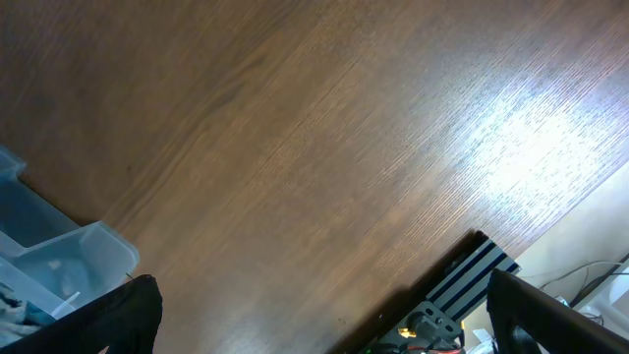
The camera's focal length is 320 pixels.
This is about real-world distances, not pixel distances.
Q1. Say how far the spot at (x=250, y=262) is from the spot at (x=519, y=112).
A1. 35.6 cm

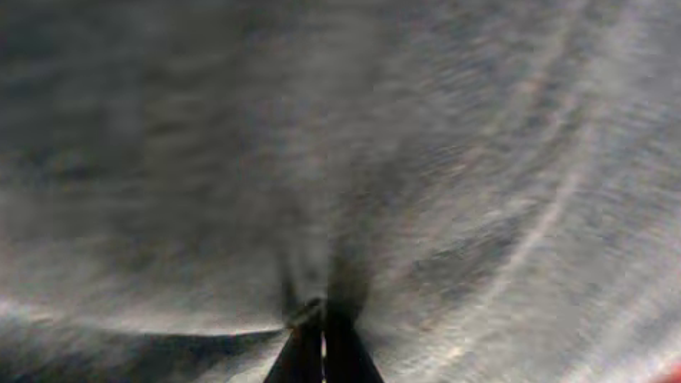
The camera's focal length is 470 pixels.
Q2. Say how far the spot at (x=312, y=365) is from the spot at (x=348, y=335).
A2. 1.0 cm

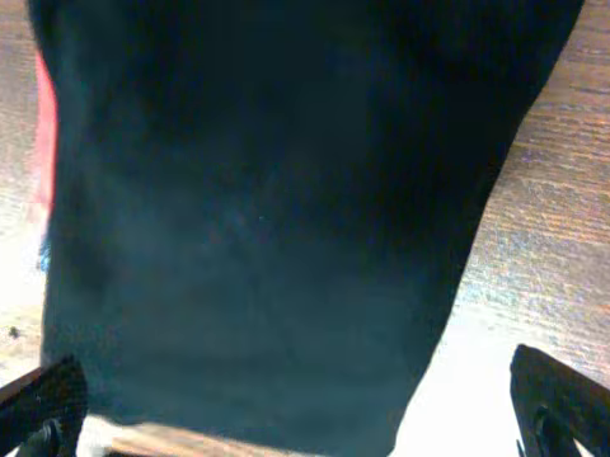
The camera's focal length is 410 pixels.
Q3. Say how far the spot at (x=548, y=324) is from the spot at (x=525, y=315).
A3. 0.7 cm

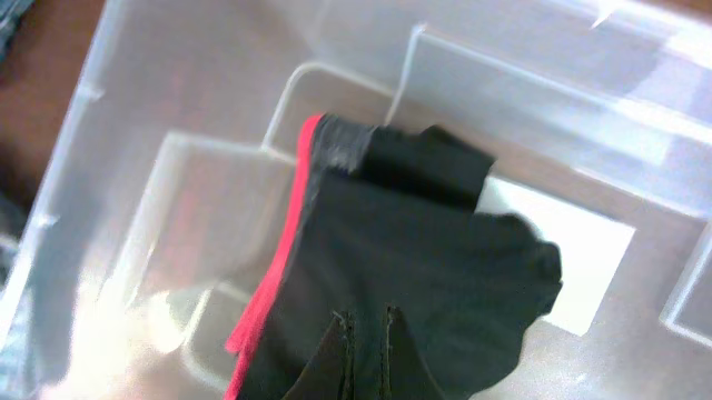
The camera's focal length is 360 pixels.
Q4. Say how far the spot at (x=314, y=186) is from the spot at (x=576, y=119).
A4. 16.5 cm

